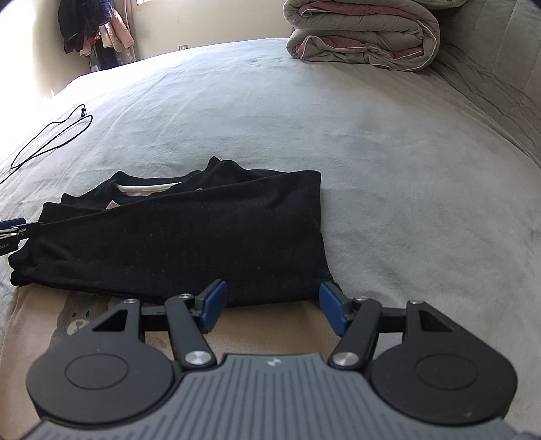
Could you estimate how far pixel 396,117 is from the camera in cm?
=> About 37 cm
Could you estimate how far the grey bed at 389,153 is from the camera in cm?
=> About 31 cm
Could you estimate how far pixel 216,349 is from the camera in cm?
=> About 17 cm
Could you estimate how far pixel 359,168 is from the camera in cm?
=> About 29 cm
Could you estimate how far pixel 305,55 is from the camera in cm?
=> About 64 cm
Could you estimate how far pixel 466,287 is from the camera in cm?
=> About 18 cm
